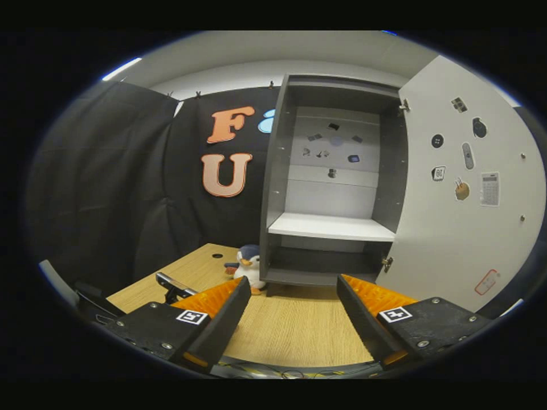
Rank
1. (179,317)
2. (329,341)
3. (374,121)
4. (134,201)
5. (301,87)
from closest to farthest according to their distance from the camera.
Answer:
(179,317) < (329,341) < (301,87) < (374,121) < (134,201)

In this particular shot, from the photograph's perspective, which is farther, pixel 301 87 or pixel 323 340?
pixel 301 87

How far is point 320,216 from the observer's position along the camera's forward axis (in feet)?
2.473

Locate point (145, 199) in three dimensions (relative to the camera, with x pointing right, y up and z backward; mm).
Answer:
(-821, 63, -998)

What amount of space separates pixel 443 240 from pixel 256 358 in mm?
517

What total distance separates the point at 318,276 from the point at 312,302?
0.109m

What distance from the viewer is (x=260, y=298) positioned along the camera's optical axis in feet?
1.925

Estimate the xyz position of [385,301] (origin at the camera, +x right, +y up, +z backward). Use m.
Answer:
(0.066, -0.064, -0.082)

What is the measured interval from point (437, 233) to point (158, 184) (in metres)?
1.294

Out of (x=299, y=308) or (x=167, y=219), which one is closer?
(x=299, y=308)

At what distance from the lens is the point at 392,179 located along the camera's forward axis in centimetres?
54.3

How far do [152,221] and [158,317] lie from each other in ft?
3.948

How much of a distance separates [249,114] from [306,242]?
87.2cm

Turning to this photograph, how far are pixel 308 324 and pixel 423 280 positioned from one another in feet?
1.195

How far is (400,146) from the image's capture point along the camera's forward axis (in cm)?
47.1

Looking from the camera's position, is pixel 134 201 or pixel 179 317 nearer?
pixel 179 317

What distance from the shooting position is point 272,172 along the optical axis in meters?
0.493

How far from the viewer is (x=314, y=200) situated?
30.97 inches

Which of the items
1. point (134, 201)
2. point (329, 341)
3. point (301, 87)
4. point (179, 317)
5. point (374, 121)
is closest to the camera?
point (179, 317)

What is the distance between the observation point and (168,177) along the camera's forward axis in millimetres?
1020

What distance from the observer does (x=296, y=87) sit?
20.00 inches

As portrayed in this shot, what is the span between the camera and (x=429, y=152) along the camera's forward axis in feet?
0.925

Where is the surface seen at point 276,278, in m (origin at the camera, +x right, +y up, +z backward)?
(0.007, -0.278, -0.583)
